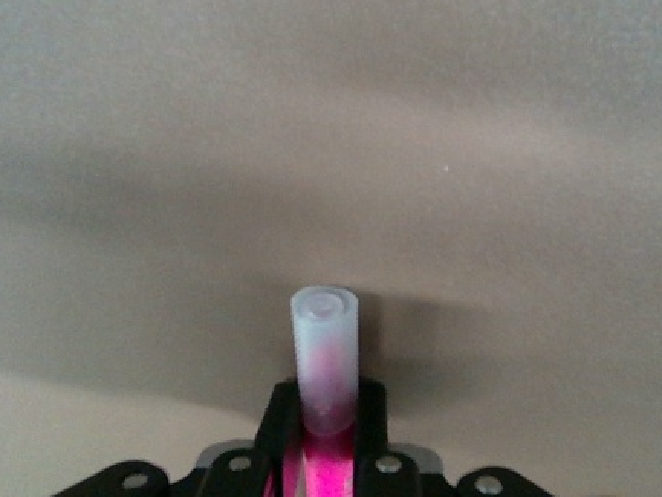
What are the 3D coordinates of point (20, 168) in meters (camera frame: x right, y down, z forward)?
(-0.070, -0.018, 0.138)

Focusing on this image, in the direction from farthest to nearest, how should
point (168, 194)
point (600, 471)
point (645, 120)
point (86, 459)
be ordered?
1. point (86, 459)
2. point (600, 471)
3. point (168, 194)
4. point (645, 120)

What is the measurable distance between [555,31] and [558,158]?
2.5cm

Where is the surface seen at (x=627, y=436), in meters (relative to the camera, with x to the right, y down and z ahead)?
(0.077, 0.049, 0.151)

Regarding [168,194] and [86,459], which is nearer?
[168,194]

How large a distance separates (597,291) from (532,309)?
0.015 m

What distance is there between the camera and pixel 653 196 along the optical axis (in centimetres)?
11.7

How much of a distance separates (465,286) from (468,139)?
0.036 metres

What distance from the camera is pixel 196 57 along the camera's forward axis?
11.7 cm

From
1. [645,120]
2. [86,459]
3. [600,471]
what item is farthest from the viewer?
[86,459]

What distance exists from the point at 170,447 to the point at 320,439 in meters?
0.051

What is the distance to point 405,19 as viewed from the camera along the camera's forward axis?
0.107 m

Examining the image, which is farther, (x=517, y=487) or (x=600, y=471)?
(x=600, y=471)

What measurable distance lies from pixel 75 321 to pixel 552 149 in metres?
0.126

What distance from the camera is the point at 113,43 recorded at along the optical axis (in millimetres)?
119

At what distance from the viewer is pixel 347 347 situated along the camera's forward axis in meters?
0.142

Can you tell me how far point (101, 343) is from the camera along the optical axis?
16.2 centimetres

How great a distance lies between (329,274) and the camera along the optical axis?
139mm

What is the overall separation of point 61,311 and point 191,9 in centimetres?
8.8

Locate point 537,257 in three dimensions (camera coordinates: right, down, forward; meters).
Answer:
(0.045, 0.002, 0.128)

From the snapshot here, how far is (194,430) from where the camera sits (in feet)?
0.571

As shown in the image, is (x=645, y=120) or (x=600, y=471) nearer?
(x=645, y=120)

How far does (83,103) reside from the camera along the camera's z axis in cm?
12.7
